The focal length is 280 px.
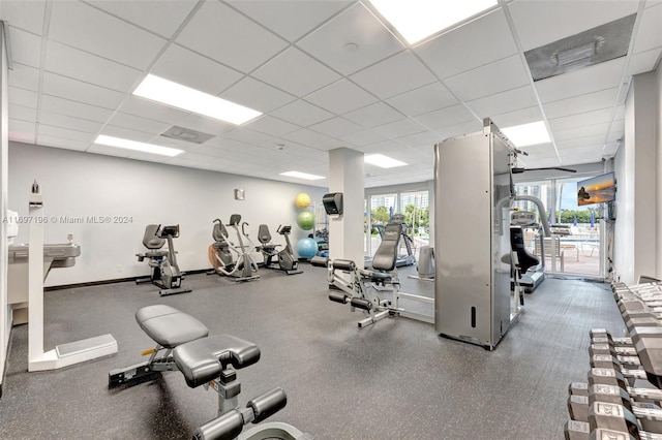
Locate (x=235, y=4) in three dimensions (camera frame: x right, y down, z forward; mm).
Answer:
(-633, -1427, 1842)

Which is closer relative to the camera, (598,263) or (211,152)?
(211,152)

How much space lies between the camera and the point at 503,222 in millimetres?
3033

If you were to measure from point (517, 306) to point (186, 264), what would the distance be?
22.7 ft

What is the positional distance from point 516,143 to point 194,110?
205 inches

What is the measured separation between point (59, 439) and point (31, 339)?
1.27m

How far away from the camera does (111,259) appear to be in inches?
230

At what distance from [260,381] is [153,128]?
390cm

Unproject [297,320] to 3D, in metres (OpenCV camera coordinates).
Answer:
(-0.43, 1.30, 3.58)

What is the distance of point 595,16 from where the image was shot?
194cm

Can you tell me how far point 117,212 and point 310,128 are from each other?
473cm

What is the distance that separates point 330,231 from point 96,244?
4759 mm

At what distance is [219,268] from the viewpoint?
22.3 ft

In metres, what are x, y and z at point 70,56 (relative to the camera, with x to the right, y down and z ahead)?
(-2.21, -1.39, 2.36)

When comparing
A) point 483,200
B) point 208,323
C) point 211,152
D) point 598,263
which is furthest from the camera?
point 598,263

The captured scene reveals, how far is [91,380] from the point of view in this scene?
7.25 ft

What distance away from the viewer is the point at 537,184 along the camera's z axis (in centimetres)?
736

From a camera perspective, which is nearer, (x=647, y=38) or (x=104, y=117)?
(x=647, y=38)

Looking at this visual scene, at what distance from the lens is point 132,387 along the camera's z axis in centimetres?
211

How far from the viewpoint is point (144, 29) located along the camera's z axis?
206cm

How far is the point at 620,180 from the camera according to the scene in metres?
4.78

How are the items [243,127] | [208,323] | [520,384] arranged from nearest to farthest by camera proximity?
[520,384]
[208,323]
[243,127]
